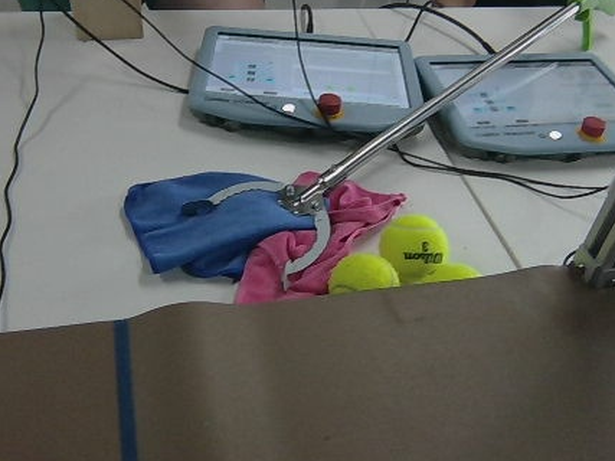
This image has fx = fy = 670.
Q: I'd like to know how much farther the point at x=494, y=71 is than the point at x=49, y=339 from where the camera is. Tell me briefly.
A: Measured from the camera, the point at x=494, y=71 sits behind the point at x=49, y=339 by 49.2 cm.
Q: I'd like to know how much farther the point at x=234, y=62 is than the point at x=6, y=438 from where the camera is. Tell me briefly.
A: Measured from the camera, the point at x=234, y=62 sits behind the point at x=6, y=438 by 51.0 cm.
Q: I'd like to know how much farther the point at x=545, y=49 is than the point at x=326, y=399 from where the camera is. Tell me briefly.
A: Measured from the camera, the point at x=545, y=49 sits behind the point at x=326, y=399 by 61.7 cm.
